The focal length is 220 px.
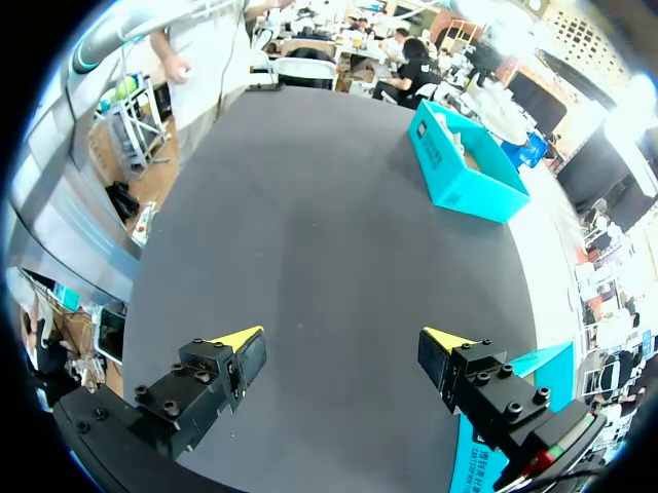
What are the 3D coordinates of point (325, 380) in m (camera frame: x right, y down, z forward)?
(-0.028, 0.195, 0.288)

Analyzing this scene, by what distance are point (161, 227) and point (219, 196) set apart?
0.147m

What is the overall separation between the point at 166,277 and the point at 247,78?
0.991 metres

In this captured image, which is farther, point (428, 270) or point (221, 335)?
point (428, 270)

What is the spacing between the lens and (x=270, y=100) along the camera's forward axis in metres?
0.609

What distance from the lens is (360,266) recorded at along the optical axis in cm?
38.7

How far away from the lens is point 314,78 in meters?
1.078

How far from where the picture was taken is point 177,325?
0.267m

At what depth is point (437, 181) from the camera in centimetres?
48.7

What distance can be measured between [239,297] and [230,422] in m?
0.212

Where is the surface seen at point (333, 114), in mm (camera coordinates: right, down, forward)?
(-33, -461, 616)

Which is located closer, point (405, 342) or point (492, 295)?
point (405, 342)

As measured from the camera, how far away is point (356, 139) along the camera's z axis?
56.6 cm

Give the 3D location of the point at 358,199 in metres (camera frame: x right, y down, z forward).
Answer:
(0.032, -0.114, 0.457)

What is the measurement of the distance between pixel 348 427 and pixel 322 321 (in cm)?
18.4

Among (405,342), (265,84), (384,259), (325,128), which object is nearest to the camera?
(405,342)

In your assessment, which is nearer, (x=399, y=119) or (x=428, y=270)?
(x=428, y=270)

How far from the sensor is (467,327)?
37.4cm

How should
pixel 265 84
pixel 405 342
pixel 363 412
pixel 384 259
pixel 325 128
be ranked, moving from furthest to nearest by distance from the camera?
pixel 265 84 > pixel 325 128 > pixel 384 259 > pixel 405 342 > pixel 363 412

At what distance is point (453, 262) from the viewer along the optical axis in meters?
0.438

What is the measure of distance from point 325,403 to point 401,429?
0.472 feet

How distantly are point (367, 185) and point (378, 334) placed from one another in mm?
326

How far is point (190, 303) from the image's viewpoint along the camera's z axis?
29.0 cm
